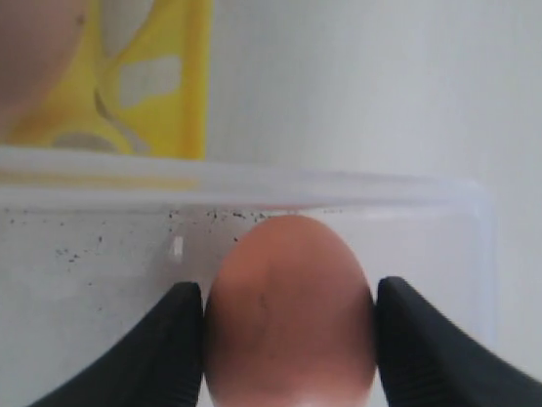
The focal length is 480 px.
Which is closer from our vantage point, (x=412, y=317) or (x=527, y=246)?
(x=412, y=317)

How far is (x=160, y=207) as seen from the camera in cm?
12.7

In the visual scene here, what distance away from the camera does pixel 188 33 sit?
133mm

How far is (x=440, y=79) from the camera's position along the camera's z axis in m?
0.196

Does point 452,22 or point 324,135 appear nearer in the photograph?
point 324,135

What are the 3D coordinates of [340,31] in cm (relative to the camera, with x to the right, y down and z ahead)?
(2.4, -5.9, 16.4)

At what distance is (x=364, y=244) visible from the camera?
17.3 cm

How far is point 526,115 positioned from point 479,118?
3.9cm

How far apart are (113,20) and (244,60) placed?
3.8cm

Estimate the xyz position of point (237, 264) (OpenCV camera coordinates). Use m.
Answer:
(-0.008, 0.015, 0.115)

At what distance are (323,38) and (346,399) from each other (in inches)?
4.39

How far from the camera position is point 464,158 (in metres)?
0.205

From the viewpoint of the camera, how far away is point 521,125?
22.9cm

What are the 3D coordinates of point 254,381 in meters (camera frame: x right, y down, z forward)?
(-0.003, 0.037, 0.103)

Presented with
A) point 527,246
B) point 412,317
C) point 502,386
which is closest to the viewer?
point 502,386

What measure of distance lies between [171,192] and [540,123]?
0.647 feet

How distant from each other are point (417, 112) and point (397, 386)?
11.7 centimetres

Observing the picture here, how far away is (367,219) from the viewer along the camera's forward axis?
0.175m

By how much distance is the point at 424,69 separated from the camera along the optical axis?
7.47 inches

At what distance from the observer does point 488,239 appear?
21.4 centimetres

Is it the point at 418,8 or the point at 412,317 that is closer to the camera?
the point at 412,317

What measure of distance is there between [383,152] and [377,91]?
23 millimetres

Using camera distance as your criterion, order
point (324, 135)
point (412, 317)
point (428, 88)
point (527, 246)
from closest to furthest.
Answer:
point (412, 317)
point (324, 135)
point (428, 88)
point (527, 246)
